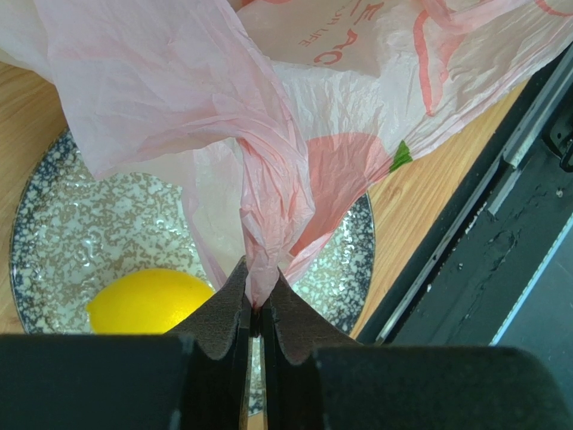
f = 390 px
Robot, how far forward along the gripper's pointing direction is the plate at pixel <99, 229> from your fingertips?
8.6 cm

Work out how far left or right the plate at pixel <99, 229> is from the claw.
11.3 cm to the left

